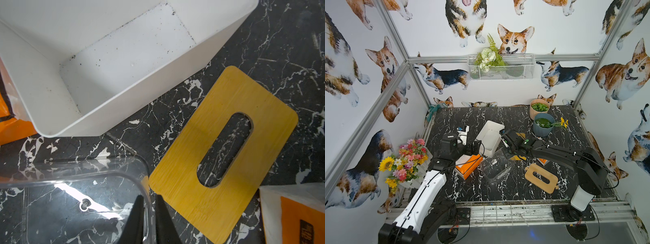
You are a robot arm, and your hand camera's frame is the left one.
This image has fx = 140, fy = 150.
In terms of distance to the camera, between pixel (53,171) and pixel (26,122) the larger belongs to pixel (53,171).
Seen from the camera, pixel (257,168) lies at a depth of 207 millimetres.
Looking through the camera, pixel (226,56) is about 225 millimetres away.
